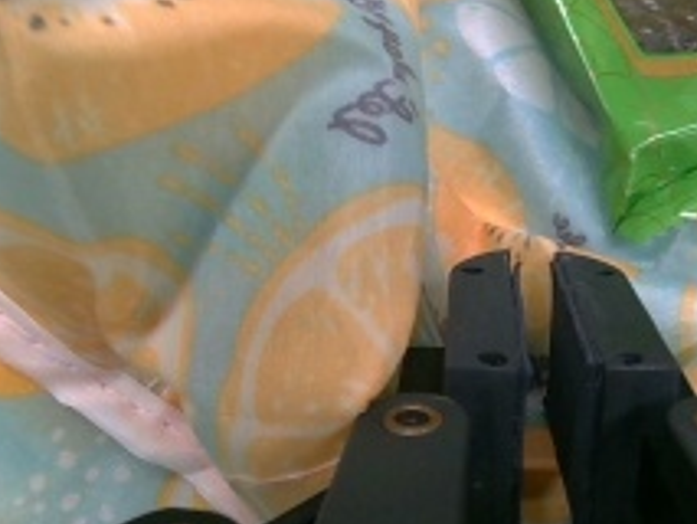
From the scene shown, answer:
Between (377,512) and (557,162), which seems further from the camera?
(557,162)

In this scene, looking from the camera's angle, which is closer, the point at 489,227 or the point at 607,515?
the point at 607,515

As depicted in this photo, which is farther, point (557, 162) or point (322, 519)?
point (557, 162)

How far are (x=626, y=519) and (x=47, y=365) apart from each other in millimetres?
70

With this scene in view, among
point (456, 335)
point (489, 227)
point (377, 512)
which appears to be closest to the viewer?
point (377, 512)

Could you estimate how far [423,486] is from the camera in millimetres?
61

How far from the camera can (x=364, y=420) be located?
72mm

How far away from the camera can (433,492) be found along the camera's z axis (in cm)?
6.0

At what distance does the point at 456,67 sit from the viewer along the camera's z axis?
0.402ft

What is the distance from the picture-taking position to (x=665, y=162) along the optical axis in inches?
4.13

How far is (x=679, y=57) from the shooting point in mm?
111

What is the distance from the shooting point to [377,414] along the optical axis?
7.2 cm

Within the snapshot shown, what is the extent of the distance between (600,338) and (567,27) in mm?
61

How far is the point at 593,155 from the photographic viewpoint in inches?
4.44

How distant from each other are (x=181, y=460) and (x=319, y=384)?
0.02 metres

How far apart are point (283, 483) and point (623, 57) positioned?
8.3 cm

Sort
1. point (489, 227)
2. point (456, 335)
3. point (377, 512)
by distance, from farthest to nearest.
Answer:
point (489, 227) > point (456, 335) > point (377, 512)

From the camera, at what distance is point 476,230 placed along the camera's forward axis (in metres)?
0.12

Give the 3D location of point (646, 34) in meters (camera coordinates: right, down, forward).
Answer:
(0.049, -0.038, 0.113)

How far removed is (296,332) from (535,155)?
57mm

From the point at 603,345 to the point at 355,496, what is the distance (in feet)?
0.10

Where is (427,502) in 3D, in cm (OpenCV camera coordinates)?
(0.7, 2.1, 5.9)

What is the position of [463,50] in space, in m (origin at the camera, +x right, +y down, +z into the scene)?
(0.020, -0.036, 0.123)
